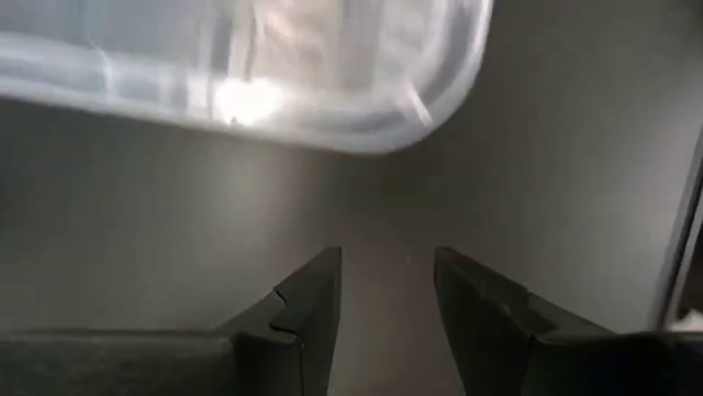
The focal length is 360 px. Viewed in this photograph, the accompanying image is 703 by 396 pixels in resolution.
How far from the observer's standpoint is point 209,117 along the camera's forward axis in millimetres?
233

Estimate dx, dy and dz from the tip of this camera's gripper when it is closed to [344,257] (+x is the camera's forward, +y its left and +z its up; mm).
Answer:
(143, 17, -21)

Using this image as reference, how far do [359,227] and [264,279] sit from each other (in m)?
0.077

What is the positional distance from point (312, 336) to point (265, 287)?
192 millimetres

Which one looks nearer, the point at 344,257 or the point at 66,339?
the point at 66,339

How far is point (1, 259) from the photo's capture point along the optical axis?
23.4 centimetres

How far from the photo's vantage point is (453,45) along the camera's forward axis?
9.85 inches

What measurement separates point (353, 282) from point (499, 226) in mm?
115

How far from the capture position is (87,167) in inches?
9.27

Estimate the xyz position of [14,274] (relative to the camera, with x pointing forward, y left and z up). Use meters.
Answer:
(0.235, 0.227, -0.048)

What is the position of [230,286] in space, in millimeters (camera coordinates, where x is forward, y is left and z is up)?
(248, 87, -59)

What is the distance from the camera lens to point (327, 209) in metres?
0.250

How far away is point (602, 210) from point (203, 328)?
30.7cm

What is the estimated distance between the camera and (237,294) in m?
0.248

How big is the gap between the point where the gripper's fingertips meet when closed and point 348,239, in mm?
144

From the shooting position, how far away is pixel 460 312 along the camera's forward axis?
0.085 m

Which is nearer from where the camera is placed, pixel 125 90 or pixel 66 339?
pixel 66 339

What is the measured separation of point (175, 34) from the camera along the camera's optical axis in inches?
9.14

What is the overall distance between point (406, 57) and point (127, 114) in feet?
0.633

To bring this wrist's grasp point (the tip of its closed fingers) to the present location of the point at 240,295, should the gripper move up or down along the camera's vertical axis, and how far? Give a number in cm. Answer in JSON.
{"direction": "down", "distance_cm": 4.6}

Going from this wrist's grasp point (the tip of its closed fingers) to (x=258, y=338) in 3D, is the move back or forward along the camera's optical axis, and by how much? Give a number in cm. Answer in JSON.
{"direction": "back", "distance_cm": 5.9}

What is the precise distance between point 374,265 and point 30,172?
23.9 centimetres

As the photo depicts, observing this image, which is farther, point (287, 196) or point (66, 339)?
point (287, 196)

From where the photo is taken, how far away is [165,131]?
0.785 ft

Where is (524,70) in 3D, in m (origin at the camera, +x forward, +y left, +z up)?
(0.258, -0.124, 0.096)
